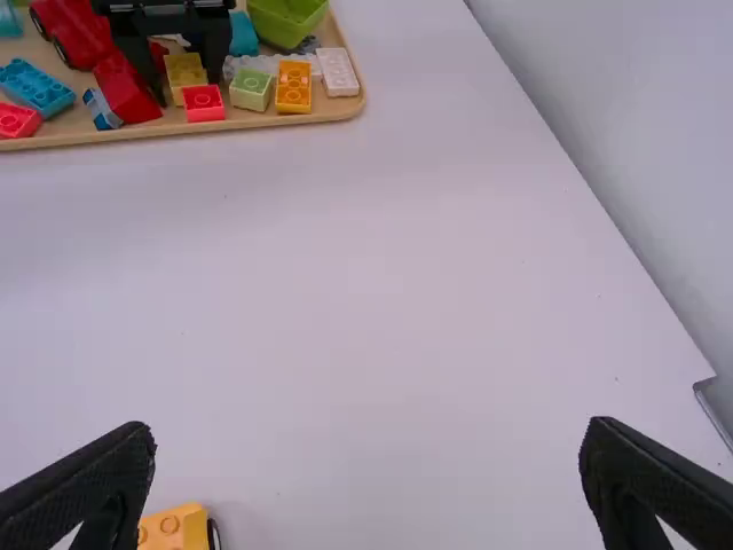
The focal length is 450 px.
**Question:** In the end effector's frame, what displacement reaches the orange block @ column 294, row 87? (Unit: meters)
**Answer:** 0.071 meters to the left; 0.052 meters up; 0.385 meters forward

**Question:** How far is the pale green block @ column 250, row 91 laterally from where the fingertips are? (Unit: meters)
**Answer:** 0.110 meters to the left

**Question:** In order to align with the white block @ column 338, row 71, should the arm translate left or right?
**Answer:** left

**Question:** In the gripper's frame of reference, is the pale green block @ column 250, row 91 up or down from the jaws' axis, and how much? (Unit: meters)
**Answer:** 0.050 meters up

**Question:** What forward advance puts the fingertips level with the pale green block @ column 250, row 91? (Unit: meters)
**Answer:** 0.373 meters

